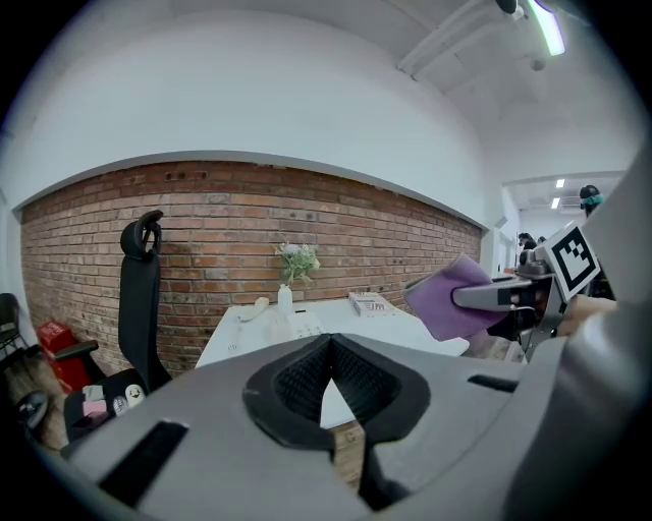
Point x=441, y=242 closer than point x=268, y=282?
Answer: no
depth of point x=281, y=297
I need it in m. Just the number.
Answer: 0.628
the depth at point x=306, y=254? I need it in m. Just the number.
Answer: 0.630
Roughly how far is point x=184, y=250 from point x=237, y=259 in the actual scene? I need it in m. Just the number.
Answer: 0.262
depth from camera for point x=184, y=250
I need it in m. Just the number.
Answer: 0.559
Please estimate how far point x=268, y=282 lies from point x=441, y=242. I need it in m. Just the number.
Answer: 1.476
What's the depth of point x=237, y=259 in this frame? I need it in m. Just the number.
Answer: 0.657
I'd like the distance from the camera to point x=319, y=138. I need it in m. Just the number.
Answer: 0.609
